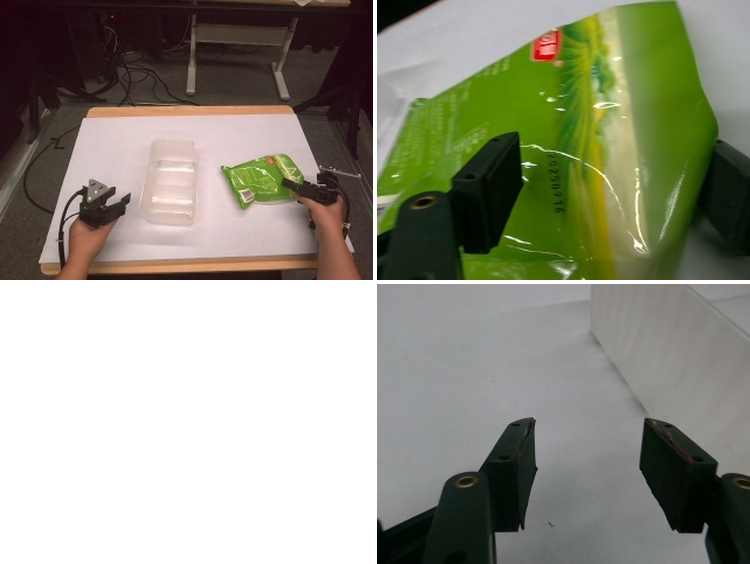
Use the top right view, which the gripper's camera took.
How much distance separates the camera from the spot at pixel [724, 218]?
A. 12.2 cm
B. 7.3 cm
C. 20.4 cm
B
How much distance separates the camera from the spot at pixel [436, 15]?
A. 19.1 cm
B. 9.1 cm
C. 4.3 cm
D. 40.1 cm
D
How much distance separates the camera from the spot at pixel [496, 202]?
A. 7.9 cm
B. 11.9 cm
A
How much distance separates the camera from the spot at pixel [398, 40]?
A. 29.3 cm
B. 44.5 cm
B
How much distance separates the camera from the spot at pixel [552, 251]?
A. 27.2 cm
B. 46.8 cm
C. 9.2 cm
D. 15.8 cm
C
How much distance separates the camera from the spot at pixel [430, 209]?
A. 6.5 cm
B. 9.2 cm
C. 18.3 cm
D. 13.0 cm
A
